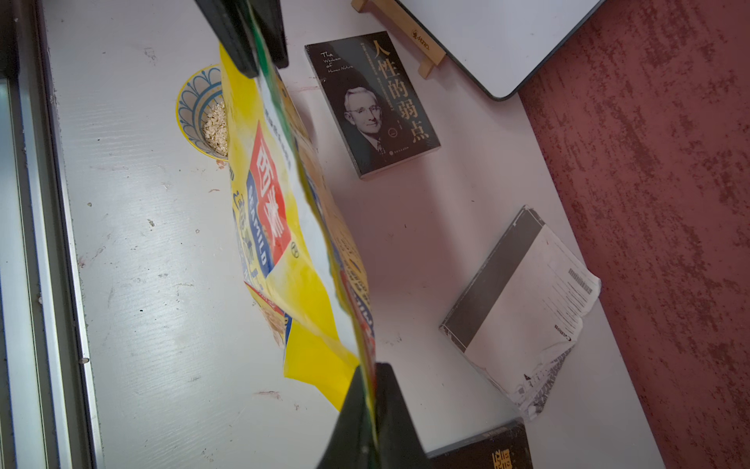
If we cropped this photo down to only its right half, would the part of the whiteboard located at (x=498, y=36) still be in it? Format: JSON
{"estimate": "yes"}
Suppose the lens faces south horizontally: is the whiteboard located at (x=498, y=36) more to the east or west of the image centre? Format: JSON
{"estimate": "west"}
